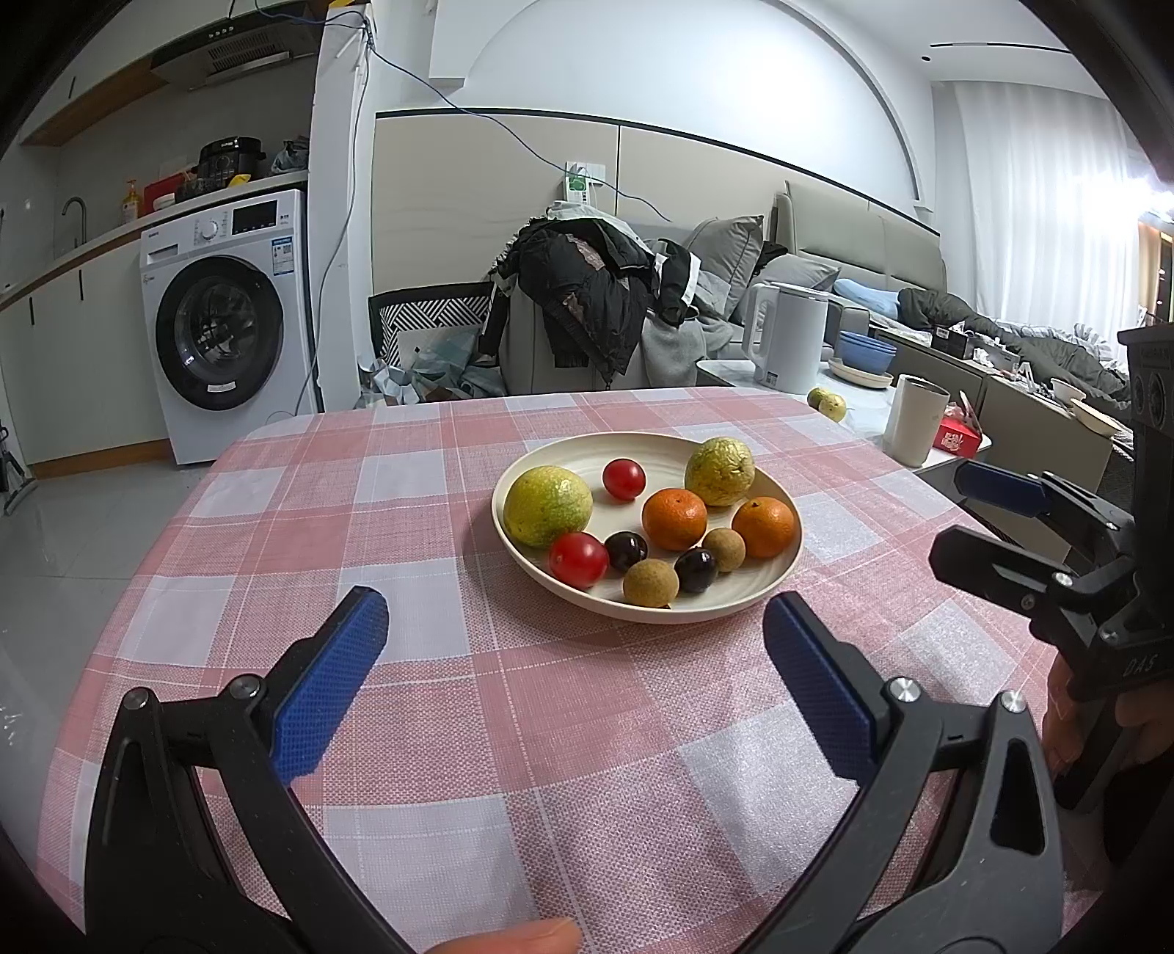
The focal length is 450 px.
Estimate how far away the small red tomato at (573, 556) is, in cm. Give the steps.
Physical span: about 3.0 cm
Edges: (552, 546), (603, 572)
Span in pixels = sqrt((603 - 552)^2 + (572 - 546)^2) = 57 px
Depth = focal length * physical span / span in pixels = 450 * 3.0 / 57 = 23.7 cm
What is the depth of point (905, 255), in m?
2.213
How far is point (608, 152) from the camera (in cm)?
163.4
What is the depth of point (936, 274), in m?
2.386
